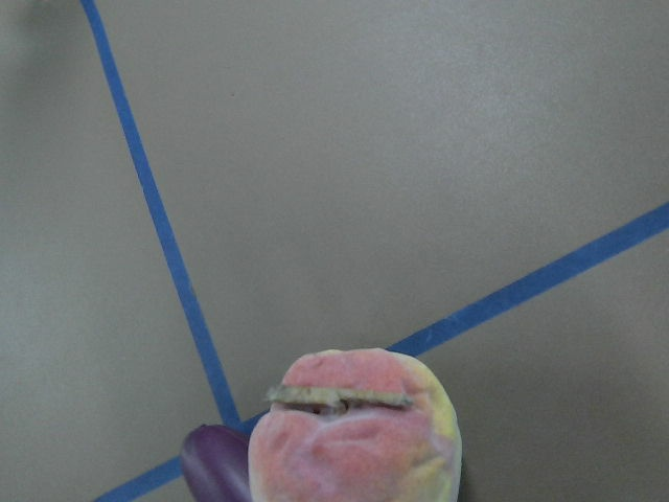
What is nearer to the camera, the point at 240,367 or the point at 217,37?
the point at 240,367

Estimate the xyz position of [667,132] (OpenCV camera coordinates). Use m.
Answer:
(0.149, -0.052, 0.215)

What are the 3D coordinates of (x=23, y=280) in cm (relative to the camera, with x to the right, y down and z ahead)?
(-20.7, 2.1, 32.0)

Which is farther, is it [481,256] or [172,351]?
[172,351]

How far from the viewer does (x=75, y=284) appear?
1.000 ft

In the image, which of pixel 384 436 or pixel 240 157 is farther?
pixel 240 157

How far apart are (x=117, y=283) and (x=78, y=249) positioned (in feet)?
0.14

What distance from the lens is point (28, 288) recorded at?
0.32 metres

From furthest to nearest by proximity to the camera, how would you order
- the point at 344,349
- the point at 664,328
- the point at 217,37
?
the point at 217,37 → the point at 344,349 → the point at 664,328

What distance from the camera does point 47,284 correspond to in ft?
1.03

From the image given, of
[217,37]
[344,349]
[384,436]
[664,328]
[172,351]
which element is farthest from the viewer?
[217,37]

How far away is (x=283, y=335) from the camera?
0.25 m

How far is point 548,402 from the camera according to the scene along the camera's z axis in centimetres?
20.4

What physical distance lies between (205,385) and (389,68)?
201 millimetres

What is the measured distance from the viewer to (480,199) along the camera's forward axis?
234 mm

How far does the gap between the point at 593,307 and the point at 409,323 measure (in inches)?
3.14

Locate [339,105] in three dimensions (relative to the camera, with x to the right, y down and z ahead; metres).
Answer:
(0.003, -0.082, 0.274)

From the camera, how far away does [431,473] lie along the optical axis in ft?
0.51

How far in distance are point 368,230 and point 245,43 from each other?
15.5 cm

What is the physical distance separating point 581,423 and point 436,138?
14.7 centimetres

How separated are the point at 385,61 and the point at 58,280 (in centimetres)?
24.5

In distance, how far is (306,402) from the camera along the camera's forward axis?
17.2 centimetres

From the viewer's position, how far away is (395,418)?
15.9 cm
